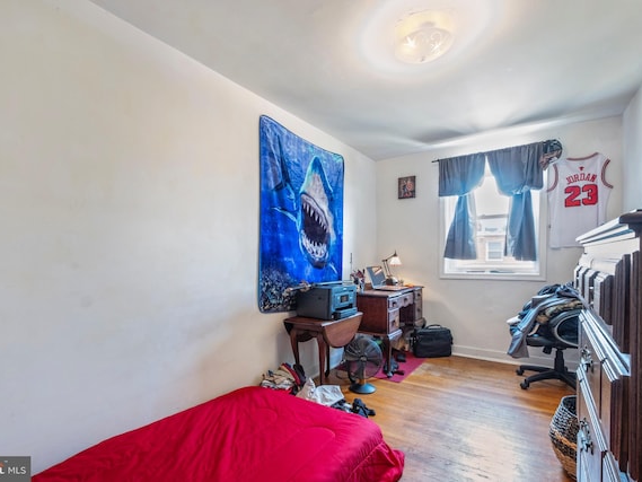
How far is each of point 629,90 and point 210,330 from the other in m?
3.64

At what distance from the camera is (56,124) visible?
1483 mm

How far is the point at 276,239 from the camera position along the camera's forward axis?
8.80ft

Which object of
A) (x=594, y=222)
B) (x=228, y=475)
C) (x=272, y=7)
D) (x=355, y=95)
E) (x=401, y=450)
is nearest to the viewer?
(x=228, y=475)

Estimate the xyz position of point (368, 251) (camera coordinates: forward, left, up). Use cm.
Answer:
(422, -61, -13)

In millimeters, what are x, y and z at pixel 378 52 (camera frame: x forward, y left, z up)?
(2017, -354, 1170)

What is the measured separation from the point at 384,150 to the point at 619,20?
2.41m

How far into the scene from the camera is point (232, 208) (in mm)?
2352

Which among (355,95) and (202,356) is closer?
(202,356)

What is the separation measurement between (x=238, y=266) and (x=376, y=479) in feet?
5.05

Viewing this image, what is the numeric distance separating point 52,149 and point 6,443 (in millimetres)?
1277

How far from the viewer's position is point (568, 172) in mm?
3303

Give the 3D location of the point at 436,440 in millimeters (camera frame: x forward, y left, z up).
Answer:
(2096, -737, -1284)

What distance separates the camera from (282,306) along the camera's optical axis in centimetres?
275

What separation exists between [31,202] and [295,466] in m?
1.65

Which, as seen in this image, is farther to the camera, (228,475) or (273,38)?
(273,38)

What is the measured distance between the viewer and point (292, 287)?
2.82 meters

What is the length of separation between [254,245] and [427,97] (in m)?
1.83

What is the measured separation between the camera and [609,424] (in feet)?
2.57

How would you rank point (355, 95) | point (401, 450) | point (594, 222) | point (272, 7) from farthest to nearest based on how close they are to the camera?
point (594, 222) > point (355, 95) > point (401, 450) > point (272, 7)

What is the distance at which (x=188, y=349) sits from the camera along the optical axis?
2.01 meters

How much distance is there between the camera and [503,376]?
10.5 ft

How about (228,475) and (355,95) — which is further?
(355,95)
